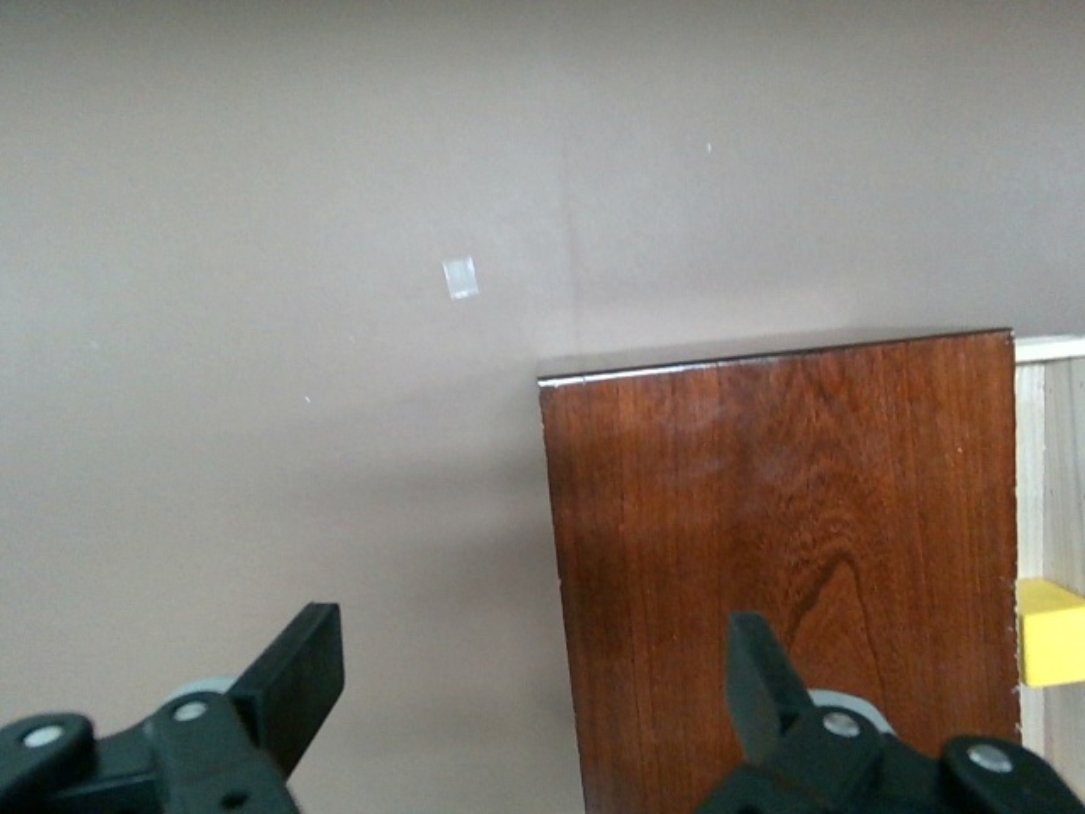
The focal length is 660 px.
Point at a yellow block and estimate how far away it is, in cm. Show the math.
Pixel: (1048, 611)
Edge pixels: (1051, 584), (1051, 684)
Apparent span = 684 - 584 = 100 px
Physical span ~ 6.7 cm
Depth = focal length * physical span / apparent span = 660 * 6.7 / 100 = 44.2 cm
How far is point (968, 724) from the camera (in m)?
0.374
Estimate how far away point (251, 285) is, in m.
0.551
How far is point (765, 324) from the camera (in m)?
0.556
